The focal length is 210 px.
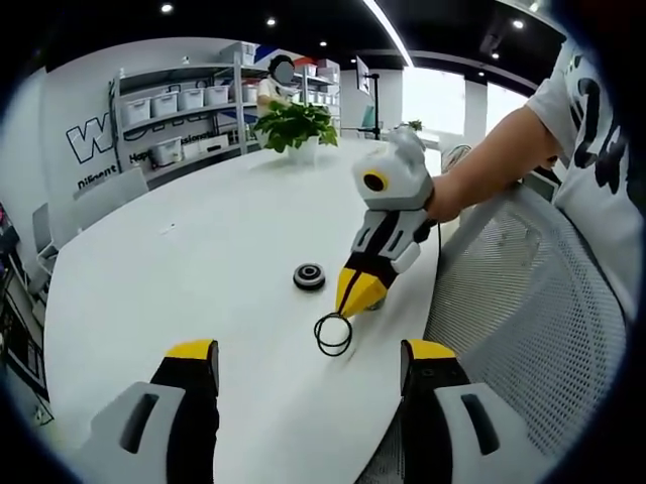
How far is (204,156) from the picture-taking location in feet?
6.577

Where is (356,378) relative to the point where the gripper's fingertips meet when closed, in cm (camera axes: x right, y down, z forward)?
(3.5, 7.6, 6.8)

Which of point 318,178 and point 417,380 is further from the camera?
point 318,178

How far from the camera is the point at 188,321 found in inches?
9.41

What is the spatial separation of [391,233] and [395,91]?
560.1 cm

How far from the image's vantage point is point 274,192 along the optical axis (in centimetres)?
61.8

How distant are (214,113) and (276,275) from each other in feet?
9.645

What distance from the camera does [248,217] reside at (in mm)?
481

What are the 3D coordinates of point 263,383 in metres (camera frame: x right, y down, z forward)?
(-0.056, 0.140, 0.179)

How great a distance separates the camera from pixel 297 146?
0.842m

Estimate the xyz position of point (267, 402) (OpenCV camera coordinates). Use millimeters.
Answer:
(-49, 152, 162)

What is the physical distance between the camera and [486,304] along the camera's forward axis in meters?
0.205

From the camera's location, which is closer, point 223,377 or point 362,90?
point 223,377

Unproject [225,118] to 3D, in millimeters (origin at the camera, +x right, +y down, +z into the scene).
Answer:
(-1296, -1766, 2383)

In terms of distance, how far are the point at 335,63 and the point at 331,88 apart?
2.535ft

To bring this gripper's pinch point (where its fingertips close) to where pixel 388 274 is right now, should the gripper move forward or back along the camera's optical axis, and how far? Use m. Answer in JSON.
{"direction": "forward", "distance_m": 0.077}

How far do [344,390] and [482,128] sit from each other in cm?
584.4

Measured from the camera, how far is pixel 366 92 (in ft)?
5.824

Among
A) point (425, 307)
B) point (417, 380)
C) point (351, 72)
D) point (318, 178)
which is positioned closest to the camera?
point (417, 380)

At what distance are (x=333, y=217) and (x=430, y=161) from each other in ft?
2.974

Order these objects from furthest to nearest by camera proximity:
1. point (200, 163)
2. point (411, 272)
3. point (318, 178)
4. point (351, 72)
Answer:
point (351, 72) > point (200, 163) > point (318, 178) > point (411, 272)

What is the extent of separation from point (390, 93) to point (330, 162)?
4.903 meters

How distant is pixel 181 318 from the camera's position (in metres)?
0.241

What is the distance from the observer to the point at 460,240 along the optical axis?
0.328 m

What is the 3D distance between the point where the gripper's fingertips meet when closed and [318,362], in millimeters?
107

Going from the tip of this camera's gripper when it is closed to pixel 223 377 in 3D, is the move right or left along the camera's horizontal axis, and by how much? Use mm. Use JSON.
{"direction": "left", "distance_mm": 105}
